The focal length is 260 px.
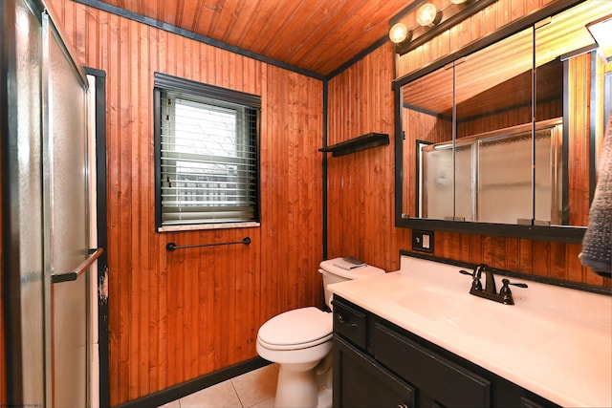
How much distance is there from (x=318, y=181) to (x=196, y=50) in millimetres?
1284

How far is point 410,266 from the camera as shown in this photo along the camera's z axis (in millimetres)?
1555

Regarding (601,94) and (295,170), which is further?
(295,170)

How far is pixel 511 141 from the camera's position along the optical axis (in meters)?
1.12

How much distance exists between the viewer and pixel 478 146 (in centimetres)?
123

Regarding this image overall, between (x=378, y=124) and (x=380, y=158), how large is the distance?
233 mm

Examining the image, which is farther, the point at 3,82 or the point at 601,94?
the point at 601,94

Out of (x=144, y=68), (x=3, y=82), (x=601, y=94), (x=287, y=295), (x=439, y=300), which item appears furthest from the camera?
(x=287, y=295)

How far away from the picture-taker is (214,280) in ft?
5.93

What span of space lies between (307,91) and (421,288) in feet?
5.65

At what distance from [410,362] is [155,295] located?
1.48 m

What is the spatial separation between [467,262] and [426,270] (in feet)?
0.73

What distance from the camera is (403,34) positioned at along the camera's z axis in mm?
1488

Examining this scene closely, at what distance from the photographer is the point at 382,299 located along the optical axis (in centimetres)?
115

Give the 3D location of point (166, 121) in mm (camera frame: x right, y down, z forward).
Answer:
(-893, -528, 1675)

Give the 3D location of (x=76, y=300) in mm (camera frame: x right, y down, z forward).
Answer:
(-987, 414, 1120)

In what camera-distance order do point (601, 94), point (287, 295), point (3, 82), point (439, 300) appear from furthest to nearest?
point (287, 295) → point (439, 300) → point (601, 94) → point (3, 82)

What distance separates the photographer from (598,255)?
1.87ft

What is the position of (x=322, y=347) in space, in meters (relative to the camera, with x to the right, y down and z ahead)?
(0.09, 0.78, 1.43)

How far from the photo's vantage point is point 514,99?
43.6 inches

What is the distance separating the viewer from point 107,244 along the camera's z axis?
148 cm

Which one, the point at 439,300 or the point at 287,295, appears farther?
the point at 287,295

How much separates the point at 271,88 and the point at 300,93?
26cm
